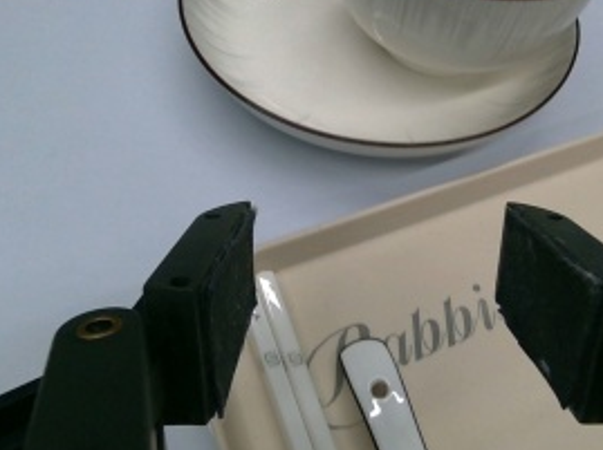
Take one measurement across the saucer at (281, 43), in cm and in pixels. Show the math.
True size ≈ 15.0 cm
Opposite edges: (185, 30), (542, 104)
Apparent size = sqrt((542 - 185)^2 + (104 - 30)^2) = 365 px
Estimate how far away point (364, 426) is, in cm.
16.0
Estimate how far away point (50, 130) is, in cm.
20.9
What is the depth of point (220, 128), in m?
0.22
